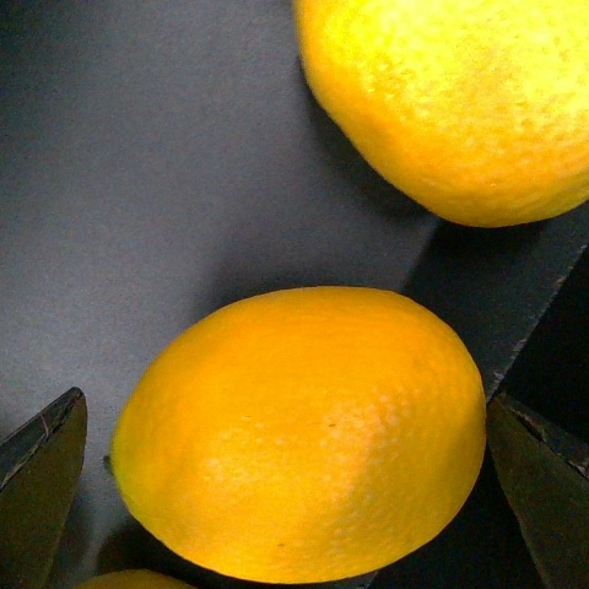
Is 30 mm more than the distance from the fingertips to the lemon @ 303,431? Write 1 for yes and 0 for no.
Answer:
1
